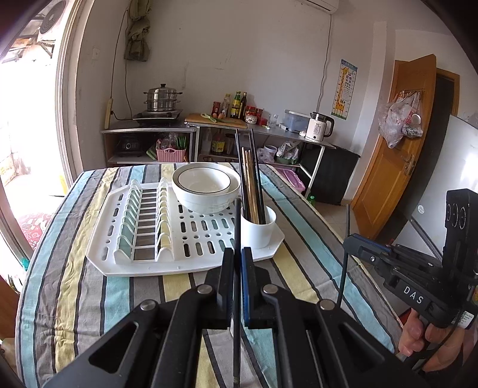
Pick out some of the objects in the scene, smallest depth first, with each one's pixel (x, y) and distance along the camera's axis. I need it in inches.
white dish rack: [139, 229]; 13.2 in
white bowl: [200, 203]; 13.9 in
white bowl: [205, 180]; 17.1 in
wooden cutting board: [196, 118]; 46.5 in
pink plastic basket: [169, 155]; 48.1 in
white electric kettle: [317, 128]; 48.8 in
glass bottle: [243, 101]; 56.2 in
glass bottle: [235, 111]; 57.9 in
pink plastic basket: [290, 175]; 64.4 in

